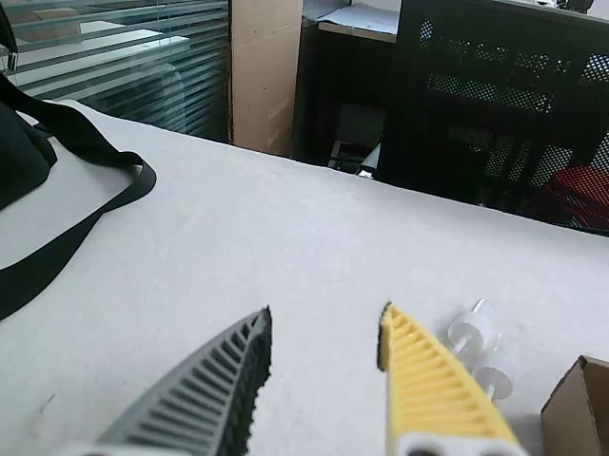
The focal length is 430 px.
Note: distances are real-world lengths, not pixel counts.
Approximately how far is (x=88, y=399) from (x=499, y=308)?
0.918ft

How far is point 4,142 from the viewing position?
33.1cm

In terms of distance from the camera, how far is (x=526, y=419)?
248 millimetres

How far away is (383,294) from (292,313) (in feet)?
0.239

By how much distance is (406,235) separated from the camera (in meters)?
0.395

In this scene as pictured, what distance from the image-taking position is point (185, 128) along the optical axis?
40.84 inches

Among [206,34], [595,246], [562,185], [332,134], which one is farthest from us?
[332,134]

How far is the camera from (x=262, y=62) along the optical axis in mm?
1075

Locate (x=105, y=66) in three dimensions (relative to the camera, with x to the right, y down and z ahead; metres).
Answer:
(-0.350, -0.285, 0.754)

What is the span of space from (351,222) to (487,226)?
13.8cm

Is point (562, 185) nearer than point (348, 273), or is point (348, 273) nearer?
point (348, 273)

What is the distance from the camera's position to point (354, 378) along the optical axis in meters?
0.258

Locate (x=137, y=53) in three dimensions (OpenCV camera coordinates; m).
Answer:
(-0.317, -0.334, 0.816)

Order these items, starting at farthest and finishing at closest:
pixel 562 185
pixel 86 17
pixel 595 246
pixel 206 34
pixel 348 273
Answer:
pixel 206 34 → pixel 86 17 → pixel 562 185 → pixel 595 246 → pixel 348 273

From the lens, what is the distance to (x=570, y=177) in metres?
0.545

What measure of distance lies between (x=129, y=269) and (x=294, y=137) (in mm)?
1236

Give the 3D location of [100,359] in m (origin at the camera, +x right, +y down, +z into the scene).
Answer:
(-0.117, 0.074, 0.248)

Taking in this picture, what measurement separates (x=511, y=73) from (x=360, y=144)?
146.8 cm

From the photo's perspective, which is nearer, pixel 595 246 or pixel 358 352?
pixel 358 352

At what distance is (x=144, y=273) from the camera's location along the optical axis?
0.312 m

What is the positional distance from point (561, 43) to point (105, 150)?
1.541 feet

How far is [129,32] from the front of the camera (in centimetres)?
78.1

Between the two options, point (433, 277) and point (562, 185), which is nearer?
point (433, 277)
